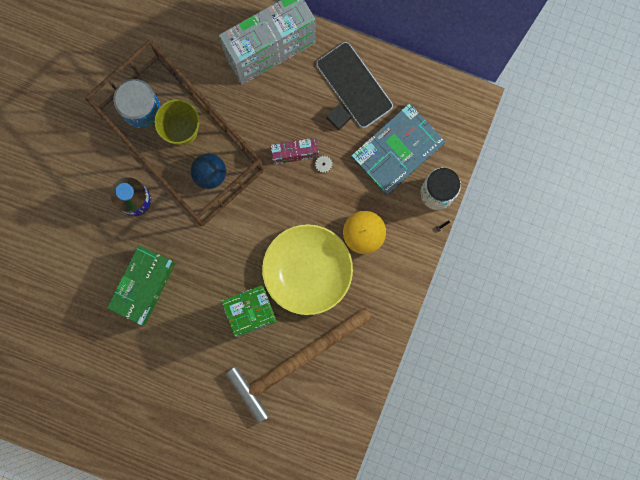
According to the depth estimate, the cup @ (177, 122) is 2.7 meters from the camera.
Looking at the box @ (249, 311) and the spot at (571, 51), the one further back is the spot at (571, 51).
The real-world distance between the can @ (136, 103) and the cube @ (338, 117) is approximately 0.4 meters.
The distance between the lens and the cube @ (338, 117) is 2.7 meters.
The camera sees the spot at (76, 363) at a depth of 2.7 meters.
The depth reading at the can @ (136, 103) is 2.6 meters.
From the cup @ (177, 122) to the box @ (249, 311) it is 0.4 meters.
